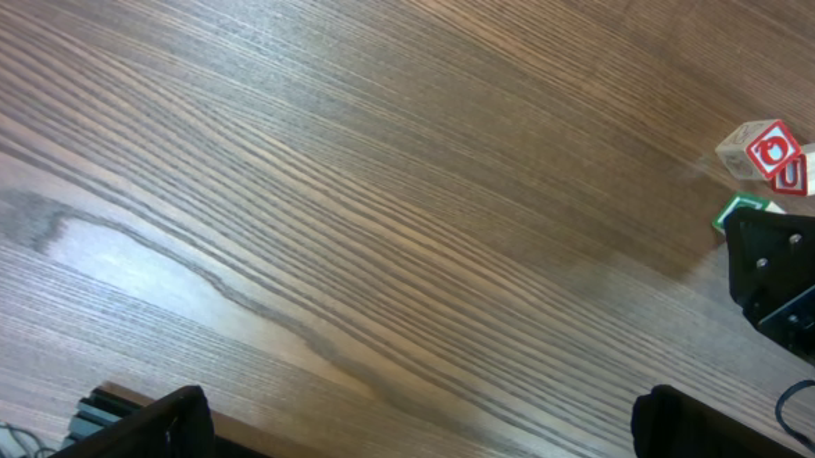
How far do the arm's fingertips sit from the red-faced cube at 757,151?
Around 31.4 cm.
